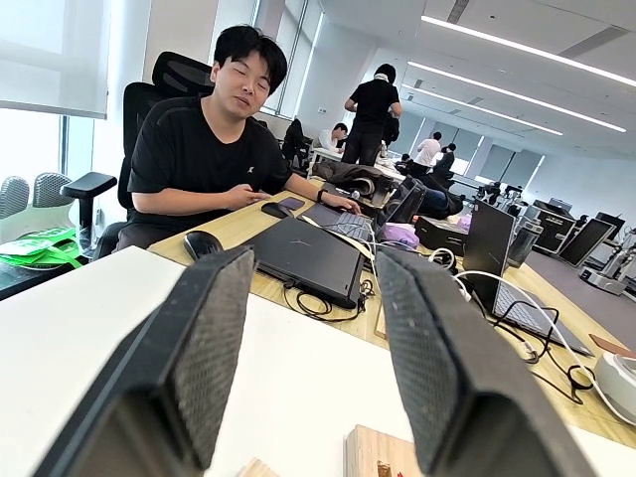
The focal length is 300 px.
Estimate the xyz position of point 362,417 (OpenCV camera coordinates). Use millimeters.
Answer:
(52, 193, 340)

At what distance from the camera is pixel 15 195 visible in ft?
4.240

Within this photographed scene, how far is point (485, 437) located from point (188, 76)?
55.78 inches

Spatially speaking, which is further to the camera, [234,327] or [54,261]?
[54,261]

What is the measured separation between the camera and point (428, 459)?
0.062 m

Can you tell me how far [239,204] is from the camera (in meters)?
0.980

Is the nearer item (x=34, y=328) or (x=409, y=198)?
(x=34, y=328)

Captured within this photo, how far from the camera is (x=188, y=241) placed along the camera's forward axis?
548mm

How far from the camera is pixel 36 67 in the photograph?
1.096m

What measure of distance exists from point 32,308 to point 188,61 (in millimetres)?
1166

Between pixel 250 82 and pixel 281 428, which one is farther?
pixel 250 82

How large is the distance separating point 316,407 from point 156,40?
58.18 inches

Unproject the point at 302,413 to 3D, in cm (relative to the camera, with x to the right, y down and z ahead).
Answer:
(-1.4, 17.8, 32.1)

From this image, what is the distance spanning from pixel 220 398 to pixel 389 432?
1.076 ft

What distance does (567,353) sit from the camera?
67.9 cm

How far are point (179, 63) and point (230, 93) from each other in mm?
481

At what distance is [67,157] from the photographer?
54.88 inches

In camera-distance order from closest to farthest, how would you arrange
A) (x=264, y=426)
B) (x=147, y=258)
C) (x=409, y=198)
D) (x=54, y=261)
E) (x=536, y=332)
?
(x=264, y=426)
(x=147, y=258)
(x=536, y=332)
(x=409, y=198)
(x=54, y=261)

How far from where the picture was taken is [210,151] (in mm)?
927

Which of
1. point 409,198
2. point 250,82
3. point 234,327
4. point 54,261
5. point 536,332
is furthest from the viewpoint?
point 54,261

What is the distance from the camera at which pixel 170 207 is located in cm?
89.8

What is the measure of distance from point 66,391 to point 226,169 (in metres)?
0.810

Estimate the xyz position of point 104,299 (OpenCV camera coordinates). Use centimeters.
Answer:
(-26.5, 6.7, 38.0)
